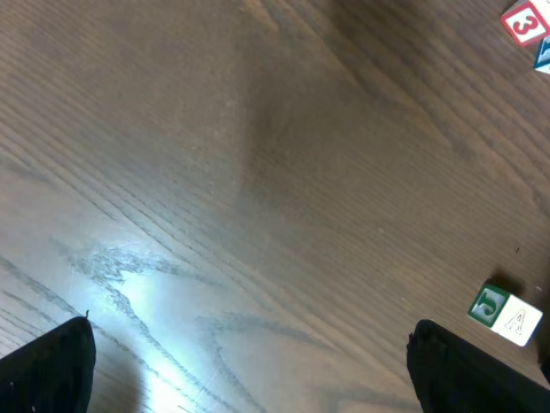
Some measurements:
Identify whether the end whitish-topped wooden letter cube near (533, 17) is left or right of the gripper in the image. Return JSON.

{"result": "right"}

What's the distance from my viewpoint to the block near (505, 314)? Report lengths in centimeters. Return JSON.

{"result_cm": 26.9}

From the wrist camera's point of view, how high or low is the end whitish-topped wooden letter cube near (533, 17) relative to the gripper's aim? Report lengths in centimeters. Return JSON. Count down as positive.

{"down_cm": -7.8}

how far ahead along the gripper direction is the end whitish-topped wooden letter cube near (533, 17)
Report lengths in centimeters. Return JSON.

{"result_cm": 22.5}

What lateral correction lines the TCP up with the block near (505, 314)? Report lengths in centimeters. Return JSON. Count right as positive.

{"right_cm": 18.5}

